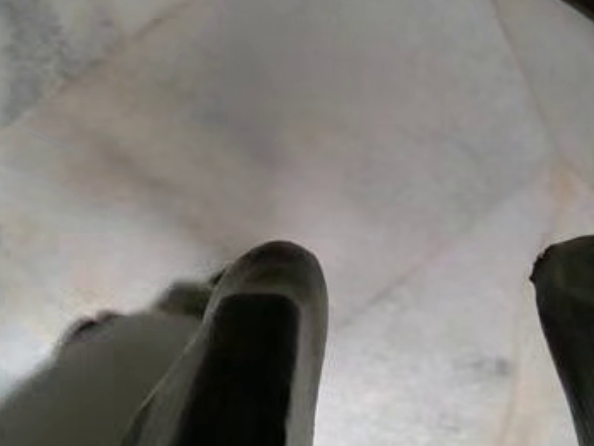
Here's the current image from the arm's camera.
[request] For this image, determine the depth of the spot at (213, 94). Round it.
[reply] Roughly 63cm
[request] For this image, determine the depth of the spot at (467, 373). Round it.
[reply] Roughly 64cm
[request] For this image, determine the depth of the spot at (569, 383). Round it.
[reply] Roughly 9cm
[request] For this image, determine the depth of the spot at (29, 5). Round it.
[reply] Roughly 63cm
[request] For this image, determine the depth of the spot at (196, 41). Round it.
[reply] Roughly 63cm
